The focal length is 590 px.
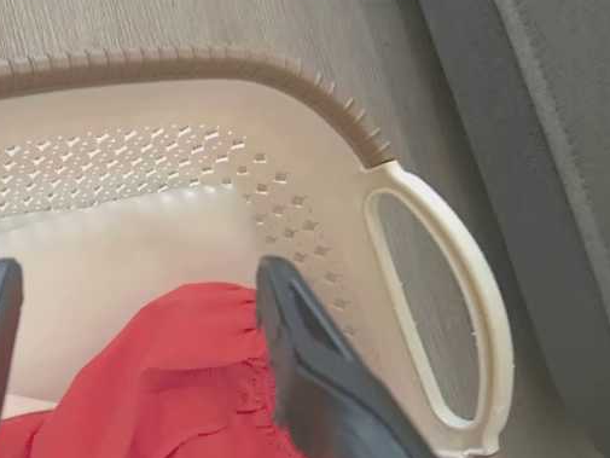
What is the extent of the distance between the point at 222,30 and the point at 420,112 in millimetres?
161

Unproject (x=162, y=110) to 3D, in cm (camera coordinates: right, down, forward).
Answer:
(-5.2, -4.4, 21.4)

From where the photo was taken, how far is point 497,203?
415 millimetres

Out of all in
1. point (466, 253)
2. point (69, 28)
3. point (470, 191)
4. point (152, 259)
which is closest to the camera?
point (466, 253)

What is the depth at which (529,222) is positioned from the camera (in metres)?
0.393

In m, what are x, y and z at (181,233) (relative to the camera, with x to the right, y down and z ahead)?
(-0.060, 0.003, 0.286)

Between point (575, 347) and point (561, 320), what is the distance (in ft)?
0.054

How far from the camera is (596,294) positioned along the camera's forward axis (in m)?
0.363

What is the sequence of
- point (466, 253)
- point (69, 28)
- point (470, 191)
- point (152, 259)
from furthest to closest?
point (470, 191) → point (69, 28) → point (152, 259) → point (466, 253)

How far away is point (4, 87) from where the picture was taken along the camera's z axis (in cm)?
16.2

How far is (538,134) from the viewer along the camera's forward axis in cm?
36.6

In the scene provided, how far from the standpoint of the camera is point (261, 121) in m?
0.240

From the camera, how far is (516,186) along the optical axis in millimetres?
394

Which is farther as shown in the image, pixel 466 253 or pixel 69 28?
pixel 69 28

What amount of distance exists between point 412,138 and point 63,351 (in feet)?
0.982

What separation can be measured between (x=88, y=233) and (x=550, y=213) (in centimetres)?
25.9

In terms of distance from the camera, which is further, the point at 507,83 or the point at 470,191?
the point at 470,191

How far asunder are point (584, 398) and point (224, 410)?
0.808ft

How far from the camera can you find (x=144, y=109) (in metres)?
0.207

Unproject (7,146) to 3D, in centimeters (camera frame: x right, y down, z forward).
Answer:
(-10.1, -2.8, 18.9)

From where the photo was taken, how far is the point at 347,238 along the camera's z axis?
10.42 inches

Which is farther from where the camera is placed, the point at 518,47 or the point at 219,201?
the point at 518,47

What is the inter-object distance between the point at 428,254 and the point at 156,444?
26.1 centimetres
